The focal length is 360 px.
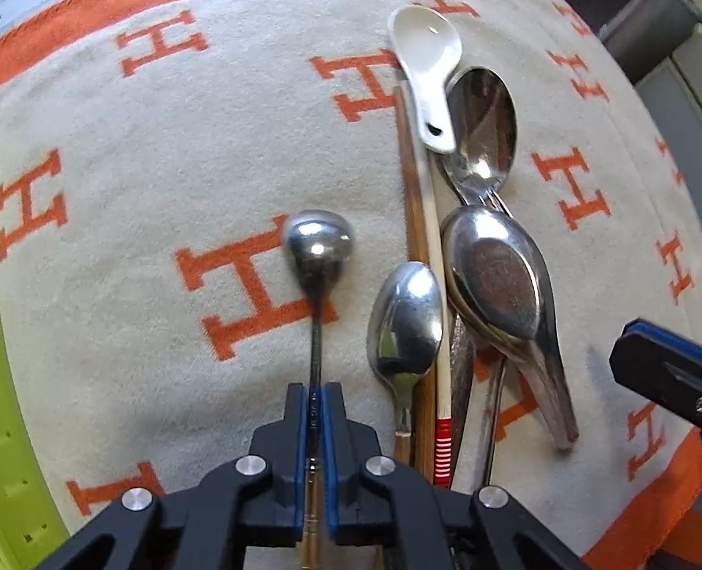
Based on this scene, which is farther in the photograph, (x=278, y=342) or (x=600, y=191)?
(x=600, y=191)

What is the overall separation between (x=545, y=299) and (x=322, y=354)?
0.086 meters

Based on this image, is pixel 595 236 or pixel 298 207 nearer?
pixel 298 207

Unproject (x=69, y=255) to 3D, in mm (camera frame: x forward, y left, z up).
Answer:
(118, 116, 14)

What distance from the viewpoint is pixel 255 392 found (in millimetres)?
123

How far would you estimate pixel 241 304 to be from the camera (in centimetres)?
12.8

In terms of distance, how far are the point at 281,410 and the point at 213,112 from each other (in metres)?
0.128

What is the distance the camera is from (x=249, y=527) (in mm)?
59

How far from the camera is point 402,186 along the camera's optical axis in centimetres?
14.8

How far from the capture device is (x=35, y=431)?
0.101 m

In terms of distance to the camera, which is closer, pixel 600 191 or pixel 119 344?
pixel 119 344

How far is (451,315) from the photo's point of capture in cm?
12.3

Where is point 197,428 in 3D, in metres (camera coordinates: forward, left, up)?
(0.117, 0.055, -0.052)

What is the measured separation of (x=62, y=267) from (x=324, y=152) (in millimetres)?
121

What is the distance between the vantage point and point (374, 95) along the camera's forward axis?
155 millimetres

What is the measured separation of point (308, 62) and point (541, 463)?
0.218 m

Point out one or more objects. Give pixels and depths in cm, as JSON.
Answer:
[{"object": "small steel spoon", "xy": [319, 253], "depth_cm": 13.0}, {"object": "blanket", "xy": [132, 200], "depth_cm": 12.7}]

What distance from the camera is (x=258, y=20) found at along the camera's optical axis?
15.4cm
